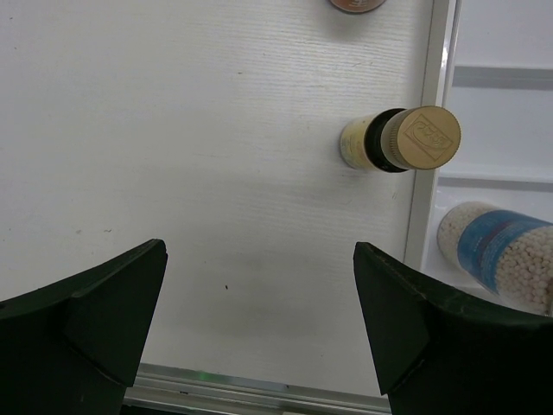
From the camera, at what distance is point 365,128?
0.197 metres

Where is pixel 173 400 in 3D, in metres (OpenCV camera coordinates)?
(-0.102, 0.200, 0.355)

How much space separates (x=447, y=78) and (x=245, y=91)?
0.157m

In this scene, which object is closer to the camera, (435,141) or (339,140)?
(435,141)

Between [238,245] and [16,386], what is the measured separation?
0.832ft

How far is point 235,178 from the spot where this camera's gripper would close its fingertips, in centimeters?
16.7

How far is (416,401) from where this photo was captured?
0.086 metres

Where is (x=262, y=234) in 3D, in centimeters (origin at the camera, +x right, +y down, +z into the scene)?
(-0.7, 2.2, 31.6)

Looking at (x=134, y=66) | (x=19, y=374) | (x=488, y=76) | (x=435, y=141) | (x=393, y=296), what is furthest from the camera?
(x=134, y=66)

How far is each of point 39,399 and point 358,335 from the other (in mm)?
297

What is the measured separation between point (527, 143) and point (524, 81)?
0.050m

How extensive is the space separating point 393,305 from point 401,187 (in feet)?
0.712

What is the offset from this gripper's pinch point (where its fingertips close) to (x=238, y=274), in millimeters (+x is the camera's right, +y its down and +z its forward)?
(-24, 44, 176)

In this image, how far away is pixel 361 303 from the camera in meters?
0.136

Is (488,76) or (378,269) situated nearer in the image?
(378,269)

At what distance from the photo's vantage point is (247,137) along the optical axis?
11.83 inches

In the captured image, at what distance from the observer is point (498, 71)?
266 millimetres

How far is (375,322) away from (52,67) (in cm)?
34.5

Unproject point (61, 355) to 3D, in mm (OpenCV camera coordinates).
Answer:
(-48, 34, 78)

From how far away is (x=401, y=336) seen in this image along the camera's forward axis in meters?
0.095

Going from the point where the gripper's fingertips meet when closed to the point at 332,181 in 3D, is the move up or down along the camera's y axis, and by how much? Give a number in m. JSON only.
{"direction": "up", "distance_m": 0.042}

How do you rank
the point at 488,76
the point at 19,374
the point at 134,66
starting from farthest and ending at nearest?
the point at 134,66 > the point at 488,76 > the point at 19,374

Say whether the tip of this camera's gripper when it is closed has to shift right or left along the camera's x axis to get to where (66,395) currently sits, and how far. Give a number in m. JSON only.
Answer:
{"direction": "left", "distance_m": 0.044}

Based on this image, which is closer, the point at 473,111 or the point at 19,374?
the point at 19,374

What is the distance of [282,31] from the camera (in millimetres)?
282

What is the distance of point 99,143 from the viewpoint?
314 mm

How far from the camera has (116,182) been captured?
1.048ft
